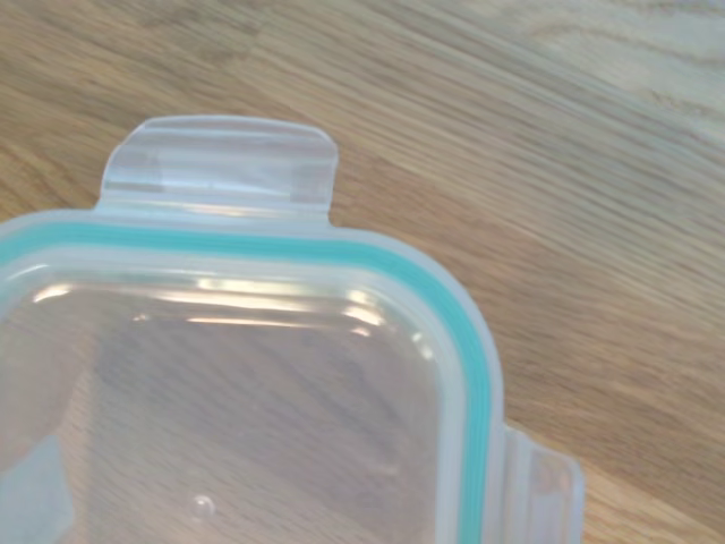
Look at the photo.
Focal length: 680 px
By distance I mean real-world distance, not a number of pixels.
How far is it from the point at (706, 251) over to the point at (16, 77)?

Approximately 21.7 cm

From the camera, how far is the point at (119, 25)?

Approximately 21.1 cm

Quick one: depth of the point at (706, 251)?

Approximately 20.4 cm

